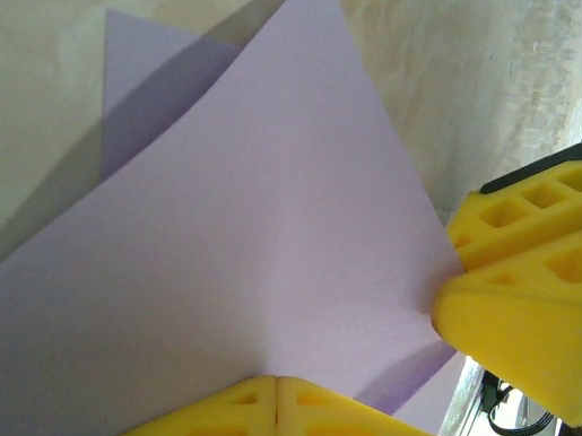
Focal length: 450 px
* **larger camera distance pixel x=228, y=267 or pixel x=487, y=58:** pixel x=487, y=58
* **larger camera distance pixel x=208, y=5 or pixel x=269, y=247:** pixel x=269, y=247
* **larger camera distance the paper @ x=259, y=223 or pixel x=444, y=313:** pixel x=444, y=313
